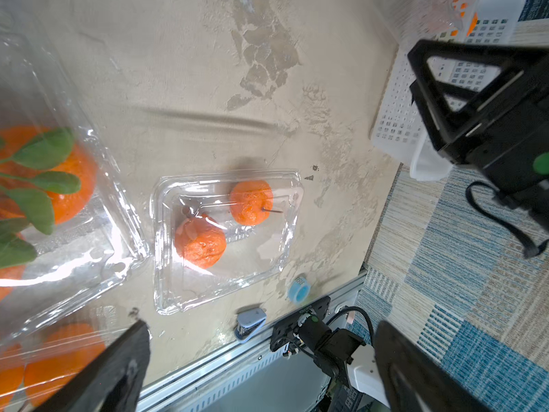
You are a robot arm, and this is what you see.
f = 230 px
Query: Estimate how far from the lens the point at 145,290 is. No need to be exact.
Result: around 0.27 m
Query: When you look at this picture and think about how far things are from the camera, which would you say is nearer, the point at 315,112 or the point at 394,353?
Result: the point at 394,353
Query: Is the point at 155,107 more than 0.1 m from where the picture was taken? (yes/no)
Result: yes
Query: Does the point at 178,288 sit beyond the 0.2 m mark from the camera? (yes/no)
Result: yes
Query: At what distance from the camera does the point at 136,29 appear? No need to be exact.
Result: around 0.18 m
